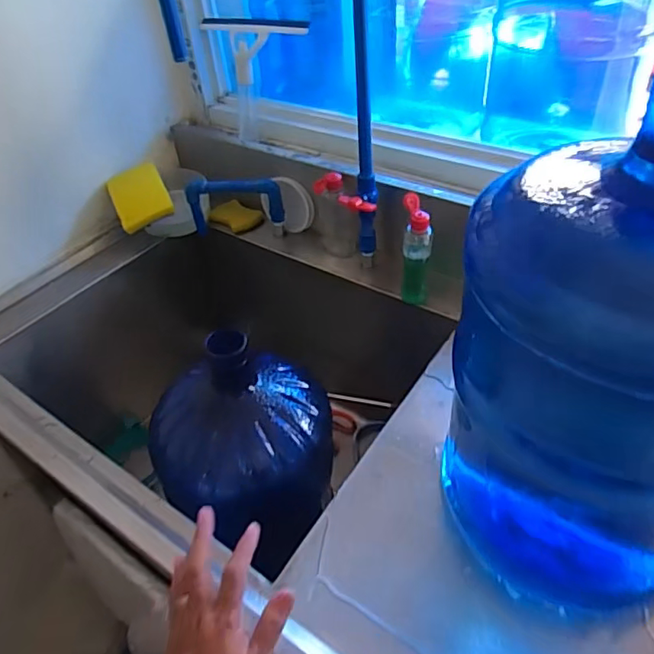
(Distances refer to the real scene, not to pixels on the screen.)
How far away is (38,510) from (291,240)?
766 mm

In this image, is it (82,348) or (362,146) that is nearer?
(362,146)

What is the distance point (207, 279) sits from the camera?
1209mm

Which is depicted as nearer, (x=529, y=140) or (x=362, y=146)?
(x=362, y=146)

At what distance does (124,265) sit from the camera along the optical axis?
1058 mm

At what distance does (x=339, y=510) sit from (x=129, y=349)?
2.255 ft

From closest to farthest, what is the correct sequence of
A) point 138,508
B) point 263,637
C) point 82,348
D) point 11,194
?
point 263,637 < point 138,508 < point 11,194 < point 82,348

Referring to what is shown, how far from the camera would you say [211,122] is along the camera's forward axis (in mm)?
1136

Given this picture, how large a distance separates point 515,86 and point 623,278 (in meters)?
0.77

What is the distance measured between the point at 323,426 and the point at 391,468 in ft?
0.53

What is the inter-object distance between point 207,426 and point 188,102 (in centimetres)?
79.3

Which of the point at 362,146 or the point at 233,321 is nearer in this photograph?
the point at 362,146

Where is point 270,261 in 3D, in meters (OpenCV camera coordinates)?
(-0.129, -0.156, 1.224)

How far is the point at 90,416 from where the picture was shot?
1086mm

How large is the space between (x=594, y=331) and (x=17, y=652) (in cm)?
135.9

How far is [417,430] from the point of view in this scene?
2.227 feet

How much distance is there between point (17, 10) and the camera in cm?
82.8

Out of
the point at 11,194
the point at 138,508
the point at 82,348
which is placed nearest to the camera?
the point at 138,508

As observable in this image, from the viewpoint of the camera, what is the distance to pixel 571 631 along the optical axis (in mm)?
518

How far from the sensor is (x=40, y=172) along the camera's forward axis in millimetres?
951

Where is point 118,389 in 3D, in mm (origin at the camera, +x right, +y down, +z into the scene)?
(-436, 126, 1141)

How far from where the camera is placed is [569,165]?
376mm

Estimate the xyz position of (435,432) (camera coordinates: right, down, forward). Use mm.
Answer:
(136, 129, 674)
